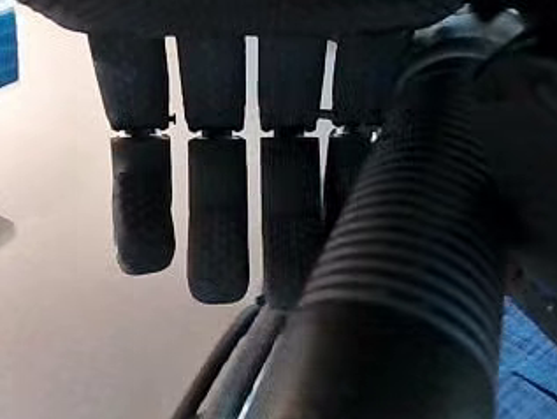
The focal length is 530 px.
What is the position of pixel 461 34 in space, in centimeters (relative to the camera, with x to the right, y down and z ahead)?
(2.7, -2.6, 8.1)

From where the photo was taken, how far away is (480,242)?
60 millimetres

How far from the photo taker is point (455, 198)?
62mm

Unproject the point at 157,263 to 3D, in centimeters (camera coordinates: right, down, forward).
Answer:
(-2.9, 1.3, 12.5)

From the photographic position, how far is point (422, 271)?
2.13 inches

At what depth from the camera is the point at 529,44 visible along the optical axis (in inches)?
2.07

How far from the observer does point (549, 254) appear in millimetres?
60

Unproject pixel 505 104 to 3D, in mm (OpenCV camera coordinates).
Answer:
(24, -11, 57)

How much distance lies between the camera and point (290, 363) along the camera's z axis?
0.166 feet

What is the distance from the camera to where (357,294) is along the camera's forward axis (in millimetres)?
53

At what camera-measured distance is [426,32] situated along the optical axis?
84mm

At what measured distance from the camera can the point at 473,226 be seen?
0.06 m
